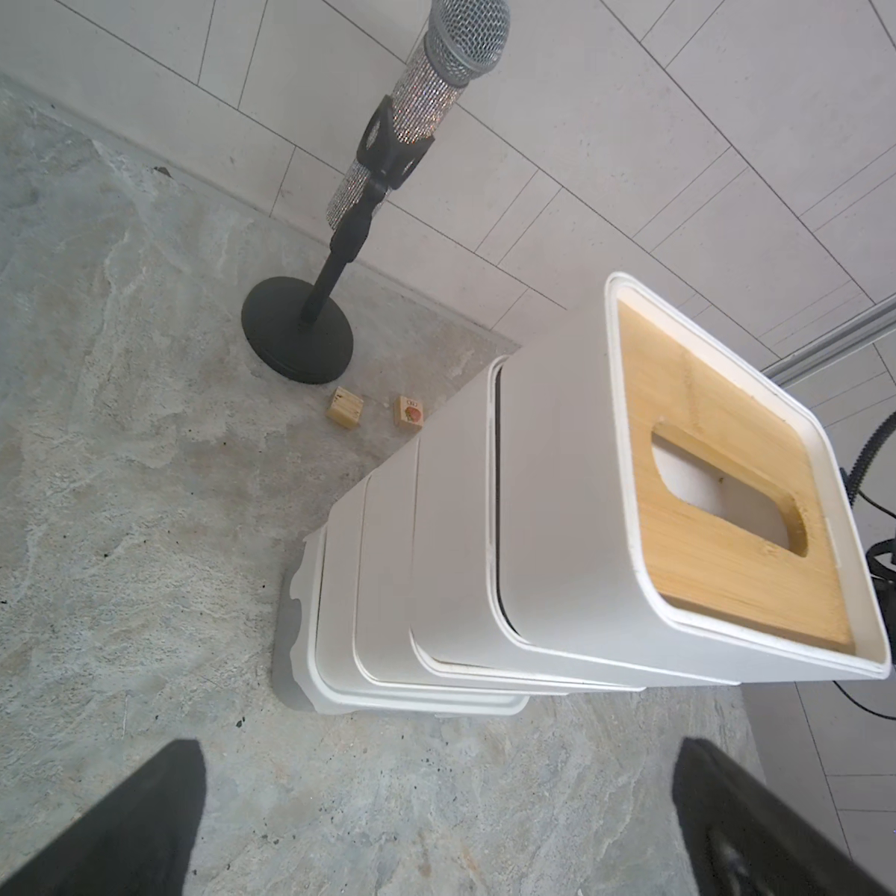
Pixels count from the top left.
Operator: What 3D move, in the hand's own frame, puts the fingertips on the microphone located at (x=457, y=54)? (in inches) Answer in a sentence.
Robot: Using the gripper's own axes, the move from the fingertips to the microphone located at (x=457, y=54) is 0.3 inches right, 6.4 inches up and 12.6 inches forward.
Operator: Which side of the fingers is the small wooden cube located at (x=347, y=402) on, and how far over? (in inches) Answer in a sentence.
Robot: The lateral shift required before the jaws line up with the small wooden cube located at (x=347, y=402) is 3.7 inches left.
Operator: How far must I translate sideways so my jaws align with the black round stand located at (x=308, y=352)? (in inches) Answer in a sentence.
Robot: Lining my fingers up with the black round stand located at (x=308, y=352) takes a sideways move of 5.2 inches left.
Operator: What's the camera depth reading for the black round stand located at (x=308, y=352)? (in inches) Answer in a sentence.
Robot: Along the camera's viewing axis, the black round stand located at (x=308, y=352) is 19.3 inches out.
Operator: If the hand keeps moving straight where it points, how far until the fingertips are level with the small wooden cube located at (x=347, y=402)? (in inches) Answer in a sentence.
Robot: The approach depth from the fingertips to the small wooden cube located at (x=347, y=402) is about 15.9 inches.
